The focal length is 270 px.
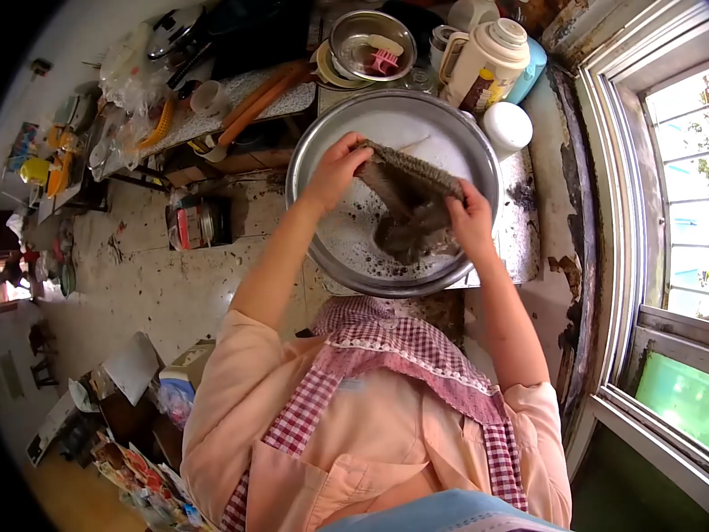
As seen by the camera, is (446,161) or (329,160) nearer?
(329,160)

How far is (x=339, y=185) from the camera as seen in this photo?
331 millimetres

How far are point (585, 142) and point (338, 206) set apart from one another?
1.875 ft

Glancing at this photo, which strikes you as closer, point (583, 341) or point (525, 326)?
point (525, 326)

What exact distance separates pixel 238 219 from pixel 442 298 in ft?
3.730

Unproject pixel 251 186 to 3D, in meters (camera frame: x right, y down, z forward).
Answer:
(-0.566, -0.430, 1.367)

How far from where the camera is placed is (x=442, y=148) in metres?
0.520

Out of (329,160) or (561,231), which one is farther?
(561,231)

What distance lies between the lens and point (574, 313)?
1.454 ft

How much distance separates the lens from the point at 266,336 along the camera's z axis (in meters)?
0.316

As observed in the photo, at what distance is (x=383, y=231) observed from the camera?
544 millimetres

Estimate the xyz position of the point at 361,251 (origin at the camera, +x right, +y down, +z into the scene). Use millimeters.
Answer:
(13, -29, 547)

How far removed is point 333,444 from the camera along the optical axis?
177 millimetres

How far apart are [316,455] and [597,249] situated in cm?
61.1

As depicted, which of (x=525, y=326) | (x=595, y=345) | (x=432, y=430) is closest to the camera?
(x=432, y=430)

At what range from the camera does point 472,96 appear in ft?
1.442

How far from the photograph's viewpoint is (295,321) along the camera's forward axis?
4.698ft

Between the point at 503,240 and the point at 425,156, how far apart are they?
275mm

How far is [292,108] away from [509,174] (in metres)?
0.577

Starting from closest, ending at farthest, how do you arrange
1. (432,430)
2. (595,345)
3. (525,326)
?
(432,430)
(525,326)
(595,345)

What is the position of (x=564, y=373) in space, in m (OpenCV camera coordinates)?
(0.488, 0.256, 0.463)

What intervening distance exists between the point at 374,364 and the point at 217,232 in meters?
1.317

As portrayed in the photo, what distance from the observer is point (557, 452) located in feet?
0.591
